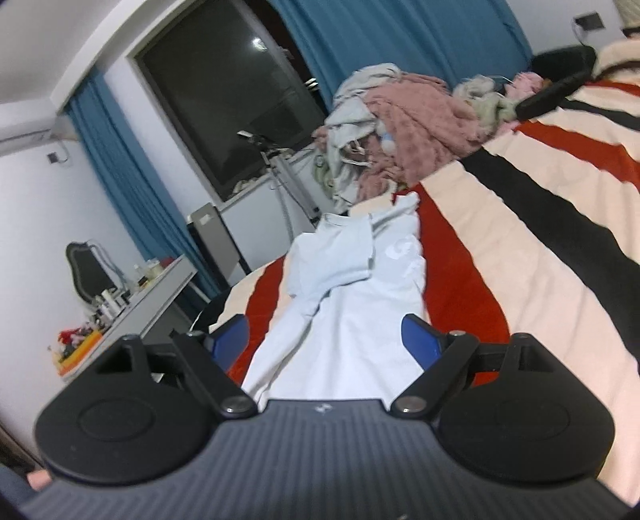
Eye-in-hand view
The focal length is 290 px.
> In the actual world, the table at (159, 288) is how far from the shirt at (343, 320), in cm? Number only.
159.7
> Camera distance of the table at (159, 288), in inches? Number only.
64.5
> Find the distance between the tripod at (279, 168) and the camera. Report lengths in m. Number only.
1.582
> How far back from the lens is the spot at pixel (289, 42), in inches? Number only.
66.5
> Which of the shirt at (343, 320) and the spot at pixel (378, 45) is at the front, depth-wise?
shirt at (343, 320)
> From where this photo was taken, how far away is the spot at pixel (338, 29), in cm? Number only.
147.0
